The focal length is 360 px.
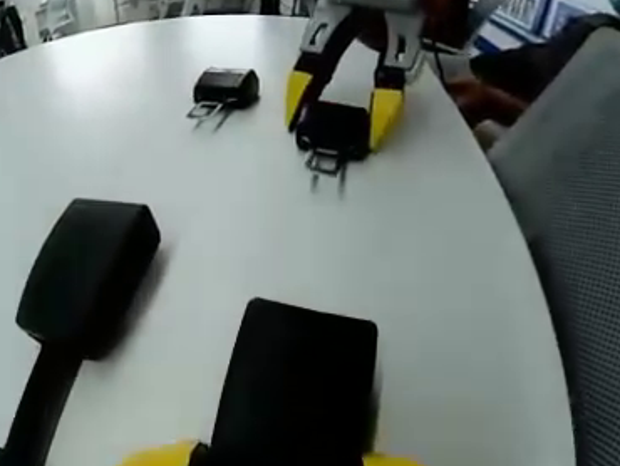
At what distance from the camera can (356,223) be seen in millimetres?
200

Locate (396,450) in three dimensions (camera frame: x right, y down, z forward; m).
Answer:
(0.036, 0.084, 0.118)

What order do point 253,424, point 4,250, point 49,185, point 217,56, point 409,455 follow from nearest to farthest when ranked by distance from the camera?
point 253,424, point 409,455, point 4,250, point 49,185, point 217,56

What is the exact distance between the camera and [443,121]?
12.45 inches

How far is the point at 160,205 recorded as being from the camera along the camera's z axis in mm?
192

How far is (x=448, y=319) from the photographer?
164mm

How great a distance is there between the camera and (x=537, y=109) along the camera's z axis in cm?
25.5

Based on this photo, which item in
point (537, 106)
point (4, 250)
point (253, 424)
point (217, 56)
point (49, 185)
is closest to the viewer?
point (253, 424)

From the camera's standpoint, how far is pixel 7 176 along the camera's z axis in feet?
0.663

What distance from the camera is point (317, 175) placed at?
0.743 feet

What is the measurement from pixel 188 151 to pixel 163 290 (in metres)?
0.115

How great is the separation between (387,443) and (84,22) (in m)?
4.977

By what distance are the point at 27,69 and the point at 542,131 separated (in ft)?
2.374

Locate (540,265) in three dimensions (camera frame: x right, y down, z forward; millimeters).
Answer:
(165, 17, 214)

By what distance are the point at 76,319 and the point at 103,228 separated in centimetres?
4.3

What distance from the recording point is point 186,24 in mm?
573

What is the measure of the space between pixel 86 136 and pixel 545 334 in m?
0.352

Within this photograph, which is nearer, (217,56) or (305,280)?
(305,280)

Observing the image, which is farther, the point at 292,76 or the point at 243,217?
the point at 292,76

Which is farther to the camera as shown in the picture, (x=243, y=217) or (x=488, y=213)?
(x=488, y=213)

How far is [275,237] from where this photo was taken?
7.27 inches

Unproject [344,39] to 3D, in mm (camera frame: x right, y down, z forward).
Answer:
(34, -173, 282)

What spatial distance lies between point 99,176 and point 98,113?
0.109 metres
